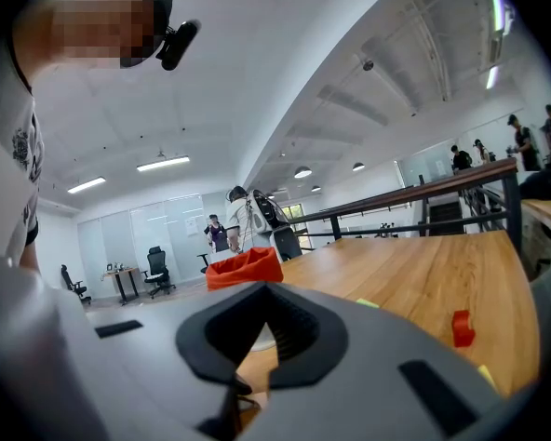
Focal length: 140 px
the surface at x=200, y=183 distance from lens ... 12 ft
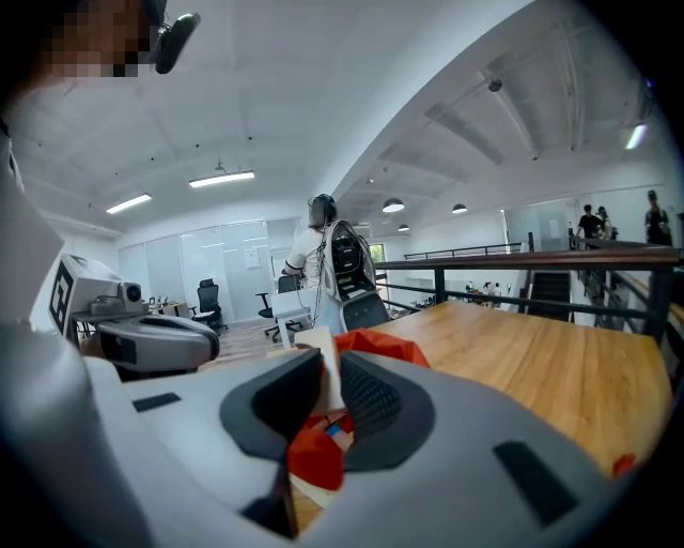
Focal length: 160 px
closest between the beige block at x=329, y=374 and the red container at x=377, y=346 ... The beige block
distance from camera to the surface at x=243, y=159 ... 8 ft
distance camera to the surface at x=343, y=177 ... 6 ft
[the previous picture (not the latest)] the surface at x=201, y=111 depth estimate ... 7 ft
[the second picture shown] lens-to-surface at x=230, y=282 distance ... 11 ft
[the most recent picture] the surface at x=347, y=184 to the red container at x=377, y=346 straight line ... 8 ft
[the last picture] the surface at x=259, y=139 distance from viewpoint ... 7 ft
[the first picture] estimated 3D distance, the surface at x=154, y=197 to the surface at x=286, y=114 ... 13 ft
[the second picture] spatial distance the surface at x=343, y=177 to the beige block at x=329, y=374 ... 7 ft
